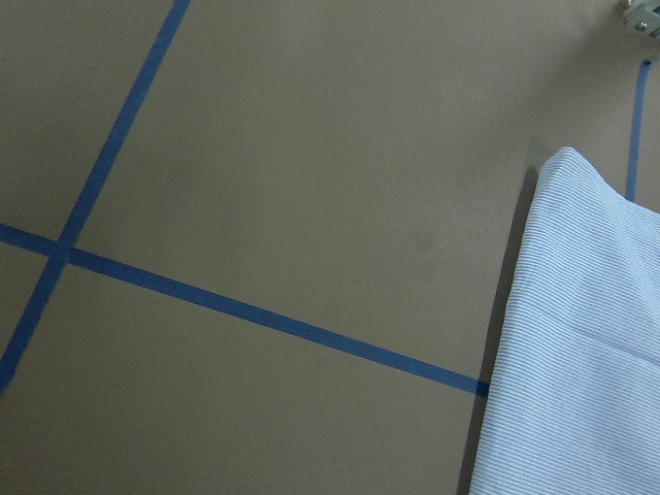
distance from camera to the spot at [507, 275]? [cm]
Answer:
36.4cm
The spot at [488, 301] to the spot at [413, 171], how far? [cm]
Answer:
11.1cm
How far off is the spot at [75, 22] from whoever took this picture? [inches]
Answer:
12.4in
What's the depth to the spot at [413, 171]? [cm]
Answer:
36.0cm
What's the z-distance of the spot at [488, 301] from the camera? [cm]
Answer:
35.4cm
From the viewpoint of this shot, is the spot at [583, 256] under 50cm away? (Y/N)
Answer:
Y
